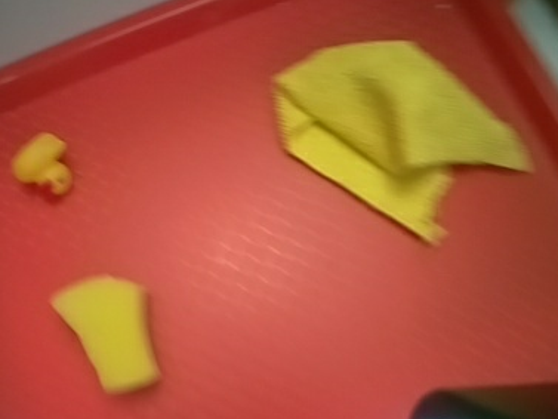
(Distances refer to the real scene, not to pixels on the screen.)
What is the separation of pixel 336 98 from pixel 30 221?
0.18 m

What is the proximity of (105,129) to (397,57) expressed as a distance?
16.5 centimetres

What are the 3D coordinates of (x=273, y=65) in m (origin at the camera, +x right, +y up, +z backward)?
(-0.003, 0.086, -0.301)

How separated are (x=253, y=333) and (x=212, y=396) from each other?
3.9 centimetres

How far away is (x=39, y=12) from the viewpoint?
0.885 feet

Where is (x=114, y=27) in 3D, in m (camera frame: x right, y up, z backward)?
(-0.098, 0.110, -0.293)

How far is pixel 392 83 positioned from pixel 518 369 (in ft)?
0.53

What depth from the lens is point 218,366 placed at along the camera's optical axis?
0.25m

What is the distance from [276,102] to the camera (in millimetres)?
293

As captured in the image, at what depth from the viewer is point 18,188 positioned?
10.71 inches

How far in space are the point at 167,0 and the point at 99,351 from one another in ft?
0.69

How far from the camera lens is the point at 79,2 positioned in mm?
277

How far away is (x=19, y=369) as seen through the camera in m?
0.24

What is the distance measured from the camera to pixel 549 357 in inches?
10.20

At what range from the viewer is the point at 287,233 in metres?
0.27

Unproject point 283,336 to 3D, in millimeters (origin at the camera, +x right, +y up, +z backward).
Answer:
(3, -67, -254)

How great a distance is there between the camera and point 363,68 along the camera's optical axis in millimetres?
265

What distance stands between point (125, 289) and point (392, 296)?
140mm
